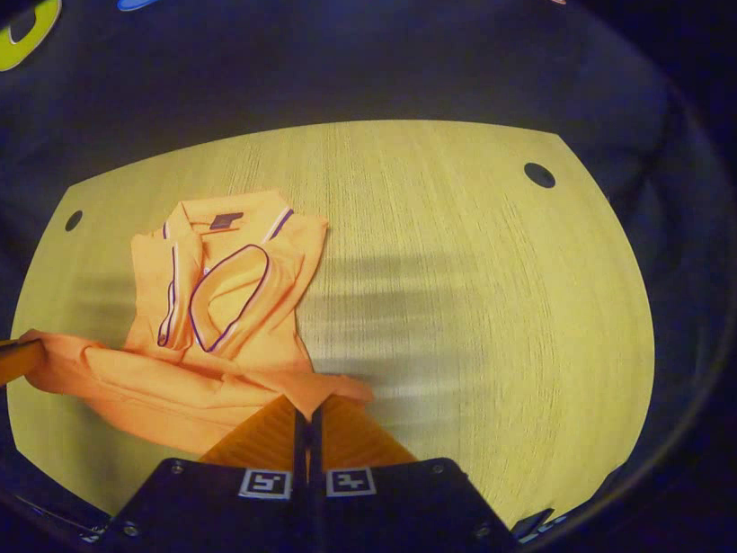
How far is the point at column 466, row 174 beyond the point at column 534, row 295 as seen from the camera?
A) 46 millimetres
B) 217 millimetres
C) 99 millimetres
C
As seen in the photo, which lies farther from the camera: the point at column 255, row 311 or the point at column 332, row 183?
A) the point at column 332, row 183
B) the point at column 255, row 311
A
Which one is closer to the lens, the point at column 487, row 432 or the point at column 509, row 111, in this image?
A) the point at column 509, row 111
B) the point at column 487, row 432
B
